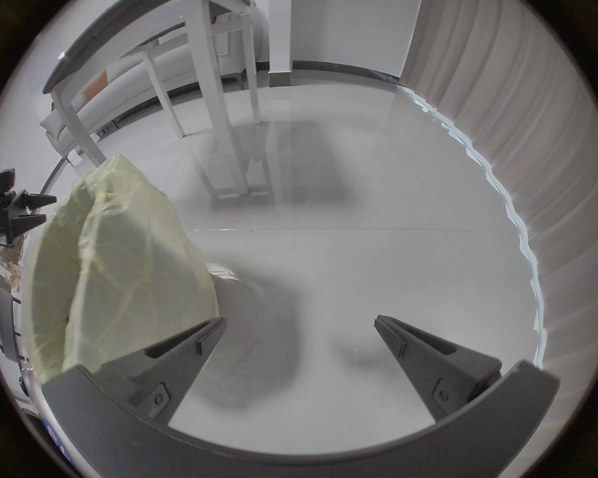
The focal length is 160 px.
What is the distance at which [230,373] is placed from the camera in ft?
0.69

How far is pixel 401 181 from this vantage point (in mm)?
413

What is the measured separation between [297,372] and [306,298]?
127mm

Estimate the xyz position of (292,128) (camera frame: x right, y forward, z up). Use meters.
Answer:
(-0.025, 0.513, 0.402)

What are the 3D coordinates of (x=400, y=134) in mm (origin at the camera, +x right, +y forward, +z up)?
(434, 550, 450)

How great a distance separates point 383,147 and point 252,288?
0.60 m

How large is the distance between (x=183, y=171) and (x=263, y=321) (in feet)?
1.60

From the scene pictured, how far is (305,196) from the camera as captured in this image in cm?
37.1

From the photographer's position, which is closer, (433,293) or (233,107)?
(433,293)

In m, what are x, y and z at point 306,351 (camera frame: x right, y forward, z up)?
(0.011, 0.235, -0.185)

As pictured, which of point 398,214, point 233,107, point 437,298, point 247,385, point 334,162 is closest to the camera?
point 247,385

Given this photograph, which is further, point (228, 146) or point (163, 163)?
point (163, 163)

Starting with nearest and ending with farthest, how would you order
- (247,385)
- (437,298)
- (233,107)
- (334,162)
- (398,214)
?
1. (247,385)
2. (437,298)
3. (398,214)
4. (334,162)
5. (233,107)

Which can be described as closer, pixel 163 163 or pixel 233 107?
pixel 163 163

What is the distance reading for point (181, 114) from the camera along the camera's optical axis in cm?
64.1

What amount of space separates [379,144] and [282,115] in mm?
402

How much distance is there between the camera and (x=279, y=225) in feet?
1.10

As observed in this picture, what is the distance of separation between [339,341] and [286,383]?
0.373 feet

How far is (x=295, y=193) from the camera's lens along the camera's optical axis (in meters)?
0.37

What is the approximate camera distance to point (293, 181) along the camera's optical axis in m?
0.39

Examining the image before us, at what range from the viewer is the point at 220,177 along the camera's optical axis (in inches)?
15.64

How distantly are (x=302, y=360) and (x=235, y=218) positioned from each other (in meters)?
0.31

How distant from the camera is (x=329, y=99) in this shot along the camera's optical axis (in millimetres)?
679
